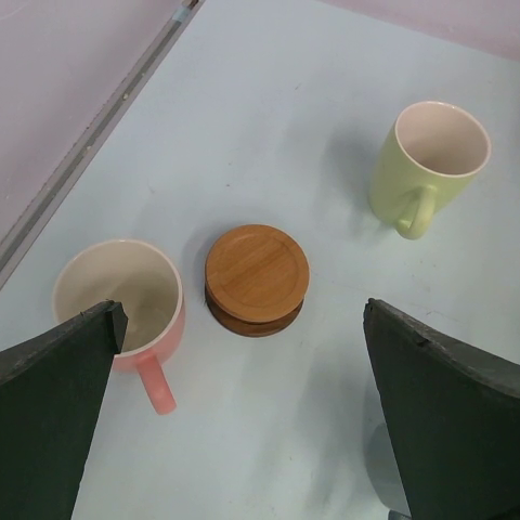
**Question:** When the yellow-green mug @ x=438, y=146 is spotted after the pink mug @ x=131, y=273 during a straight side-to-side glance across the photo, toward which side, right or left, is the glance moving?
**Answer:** Right.

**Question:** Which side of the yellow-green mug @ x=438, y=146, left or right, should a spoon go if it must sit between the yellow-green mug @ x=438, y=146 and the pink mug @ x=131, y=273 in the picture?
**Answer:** Left.

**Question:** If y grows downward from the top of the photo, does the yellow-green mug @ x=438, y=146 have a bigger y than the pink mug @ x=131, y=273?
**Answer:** No.

